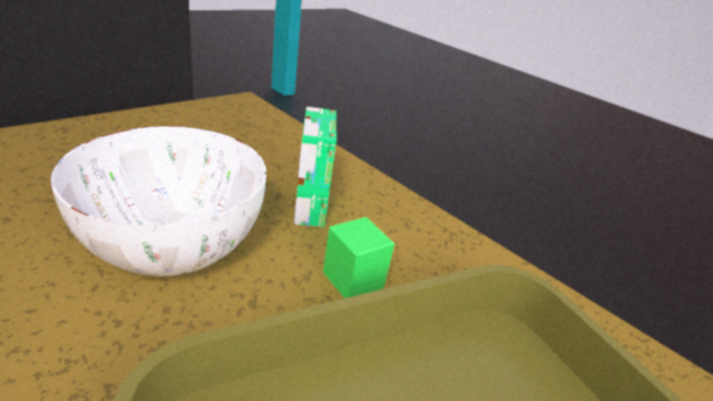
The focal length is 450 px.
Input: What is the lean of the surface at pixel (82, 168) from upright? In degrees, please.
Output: 7 degrees
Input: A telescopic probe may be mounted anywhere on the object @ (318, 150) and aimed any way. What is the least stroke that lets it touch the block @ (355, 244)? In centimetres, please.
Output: 5.6 cm
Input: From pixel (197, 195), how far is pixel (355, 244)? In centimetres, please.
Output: 17.7 cm
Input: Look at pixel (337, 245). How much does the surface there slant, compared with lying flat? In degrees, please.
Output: 89 degrees
